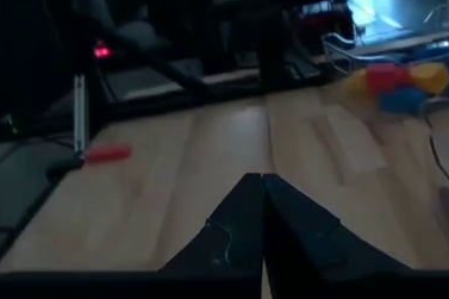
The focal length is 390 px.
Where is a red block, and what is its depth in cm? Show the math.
Pixel: (387, 75)
Endpoints: (367, 79), (409, 75)
Size in pixels = √((409 - 367)² + (79 - 75)²) = 42 px
Real size ≈ 5.9 cm
Distance = focal length × real size / size in pixels = 390 × 5.9 / 42 = 54.8 cm
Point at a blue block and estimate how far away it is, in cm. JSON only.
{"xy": [401, 101], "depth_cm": 56.6}
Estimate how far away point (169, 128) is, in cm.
70.8
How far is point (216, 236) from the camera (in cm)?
6.9
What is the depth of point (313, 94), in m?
0.704
